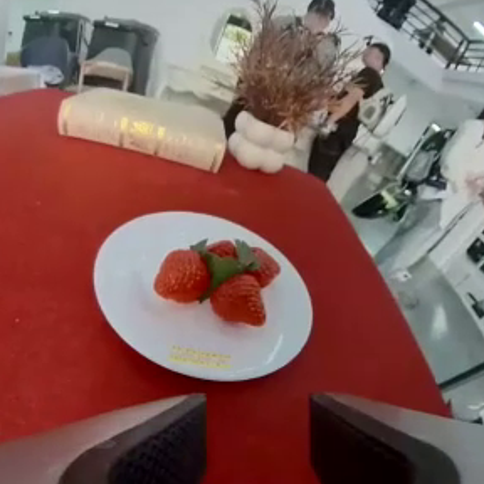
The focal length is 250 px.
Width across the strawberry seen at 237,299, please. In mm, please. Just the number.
30
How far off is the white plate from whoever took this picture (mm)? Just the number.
132
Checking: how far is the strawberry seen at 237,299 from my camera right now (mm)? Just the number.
140
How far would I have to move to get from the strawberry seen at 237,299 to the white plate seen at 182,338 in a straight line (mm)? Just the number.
37
